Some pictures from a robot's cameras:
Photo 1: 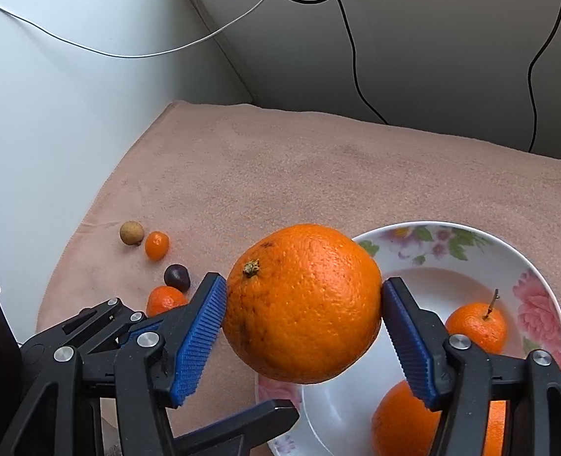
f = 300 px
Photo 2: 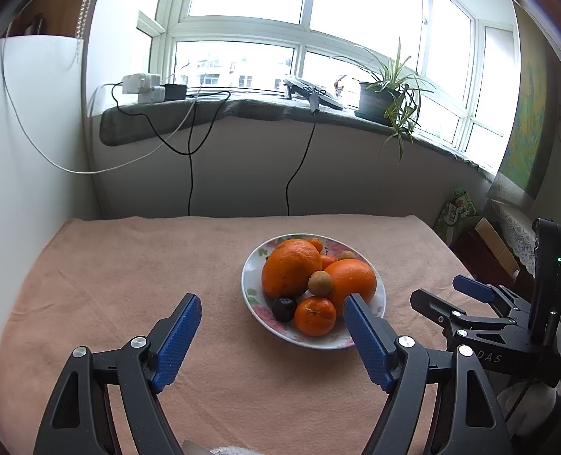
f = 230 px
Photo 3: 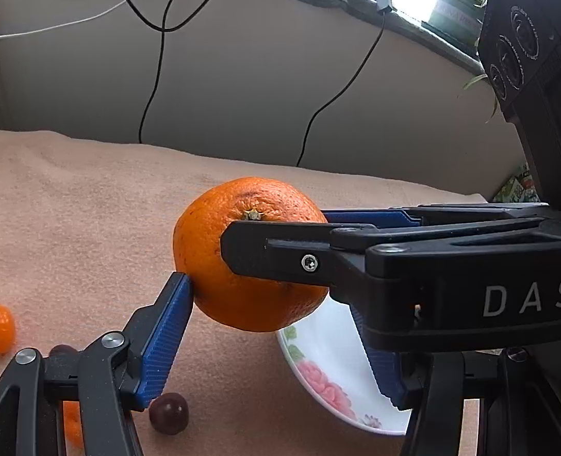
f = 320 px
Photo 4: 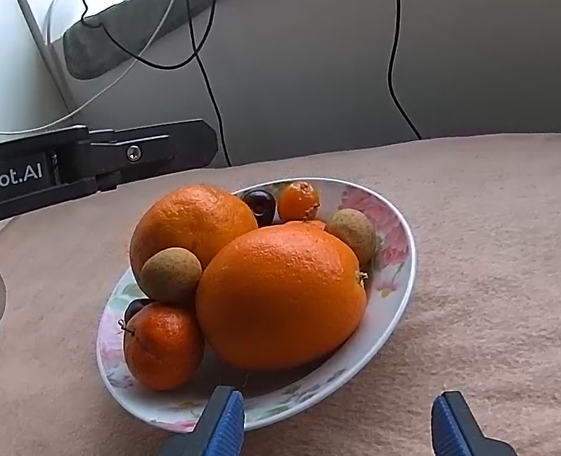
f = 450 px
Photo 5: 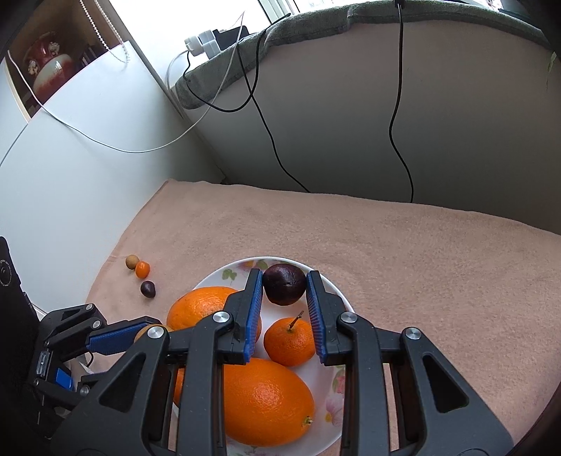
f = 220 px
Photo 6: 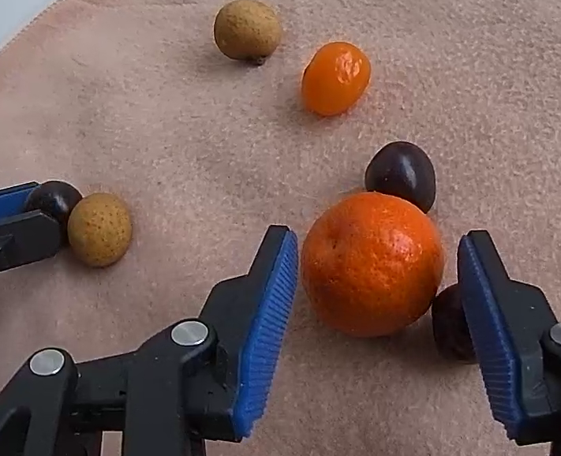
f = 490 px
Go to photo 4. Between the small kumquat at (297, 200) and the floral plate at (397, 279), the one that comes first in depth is the floral plate.
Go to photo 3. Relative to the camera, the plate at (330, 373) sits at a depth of 0.183m.
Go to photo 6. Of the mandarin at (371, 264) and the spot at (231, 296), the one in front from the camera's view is the spot at (231, 296).
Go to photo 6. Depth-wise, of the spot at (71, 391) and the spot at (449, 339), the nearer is the spot at (71, 391).
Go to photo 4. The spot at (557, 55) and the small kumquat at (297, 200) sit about 0.338m from each other.
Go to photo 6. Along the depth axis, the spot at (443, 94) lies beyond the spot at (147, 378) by 0.093m.
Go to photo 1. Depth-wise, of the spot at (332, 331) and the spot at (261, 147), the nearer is the spot at (332, 331).
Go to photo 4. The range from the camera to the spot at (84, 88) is 0.602m.
